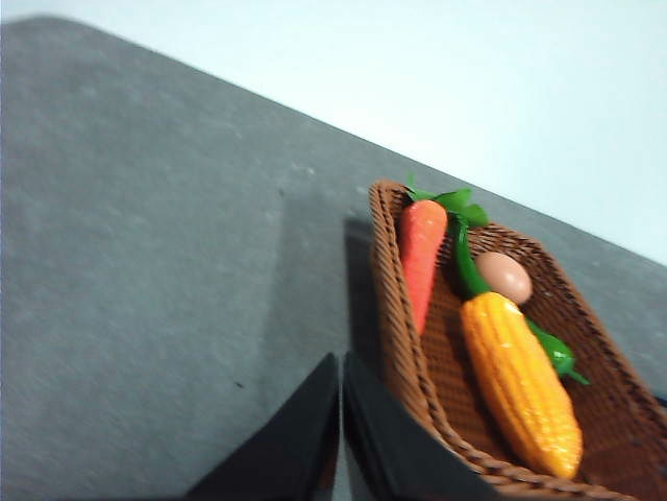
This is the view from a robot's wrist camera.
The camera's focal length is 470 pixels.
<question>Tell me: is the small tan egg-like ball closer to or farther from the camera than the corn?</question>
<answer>Farther.</answer>
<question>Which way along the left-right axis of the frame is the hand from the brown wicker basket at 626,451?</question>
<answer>Left.</answer>
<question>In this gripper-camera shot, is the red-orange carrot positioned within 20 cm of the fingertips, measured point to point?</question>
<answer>No.</answer>
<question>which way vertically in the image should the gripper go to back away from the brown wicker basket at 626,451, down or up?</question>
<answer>Up.</answer>
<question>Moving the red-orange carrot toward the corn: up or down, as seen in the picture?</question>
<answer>Down.</answer>
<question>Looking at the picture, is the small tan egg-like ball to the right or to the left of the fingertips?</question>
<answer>Right.</answer>
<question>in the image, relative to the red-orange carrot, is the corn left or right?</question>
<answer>Right.</answer>
